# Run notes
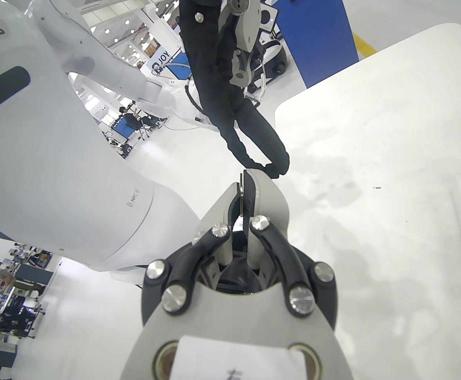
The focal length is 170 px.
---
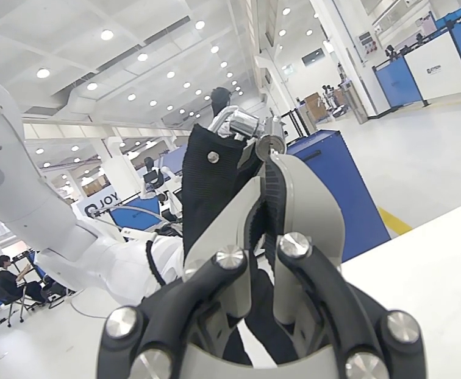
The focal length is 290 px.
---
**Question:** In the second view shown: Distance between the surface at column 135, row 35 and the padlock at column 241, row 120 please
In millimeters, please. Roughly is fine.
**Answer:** 5814 millimeters

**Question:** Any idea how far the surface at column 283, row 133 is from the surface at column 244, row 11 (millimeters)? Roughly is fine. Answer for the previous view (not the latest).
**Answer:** 451 millimeters

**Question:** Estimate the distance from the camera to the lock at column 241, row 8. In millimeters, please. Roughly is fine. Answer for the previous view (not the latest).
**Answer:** 161 millimeters

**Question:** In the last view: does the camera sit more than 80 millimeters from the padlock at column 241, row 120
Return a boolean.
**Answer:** True

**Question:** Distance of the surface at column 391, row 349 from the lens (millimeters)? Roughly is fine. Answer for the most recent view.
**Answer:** 66 millimeters

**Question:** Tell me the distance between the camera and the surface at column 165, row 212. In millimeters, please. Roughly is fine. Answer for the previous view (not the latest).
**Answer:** 390 millimeters

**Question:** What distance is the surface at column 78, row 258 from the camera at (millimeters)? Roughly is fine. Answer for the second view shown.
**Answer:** 544 millimeters

